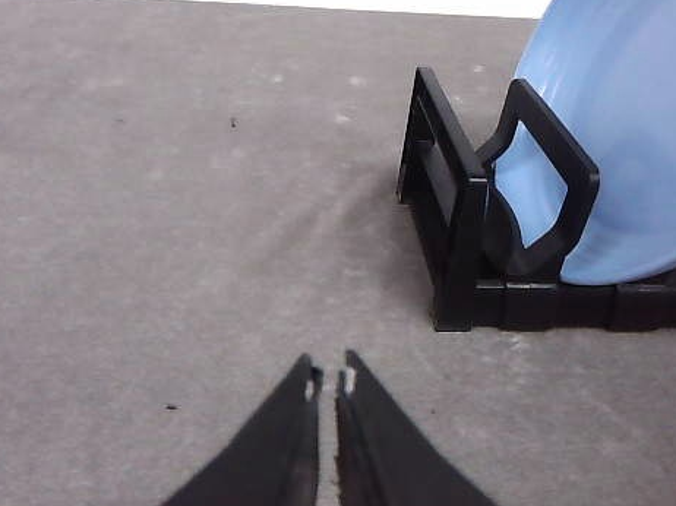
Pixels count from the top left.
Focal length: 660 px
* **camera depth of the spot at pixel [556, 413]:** 0.269 m.
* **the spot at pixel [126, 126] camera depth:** 0.440 m.
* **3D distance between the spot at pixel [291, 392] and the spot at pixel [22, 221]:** 0.288 m.
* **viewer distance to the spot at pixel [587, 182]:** 0.271 m.
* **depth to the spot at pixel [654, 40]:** 0.327 m.
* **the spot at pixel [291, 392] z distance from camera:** 0.107 m.
